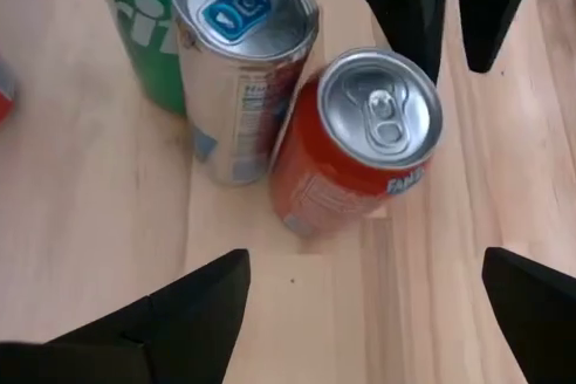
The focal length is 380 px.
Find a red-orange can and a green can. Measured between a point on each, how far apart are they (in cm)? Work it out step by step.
Red-orange can: pixel (360, 139), depth: about 14.8 cm
Green can: pixel (139, 2), depth: about 15.6 cm
Gap across the image: about 10.8 cm
Depth gap = 15.6 - 14.8 = 0.8 cm
Distance = sqrt(gap across the image^2 + depth gap^2) = sqrt(10.8^2 + 0.8^2) = 10.8 cm
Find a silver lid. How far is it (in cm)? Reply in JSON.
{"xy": [381, 110], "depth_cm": 15.3}
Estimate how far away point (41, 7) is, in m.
0.249
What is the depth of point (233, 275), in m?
0.092
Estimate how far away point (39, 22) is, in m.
0.245
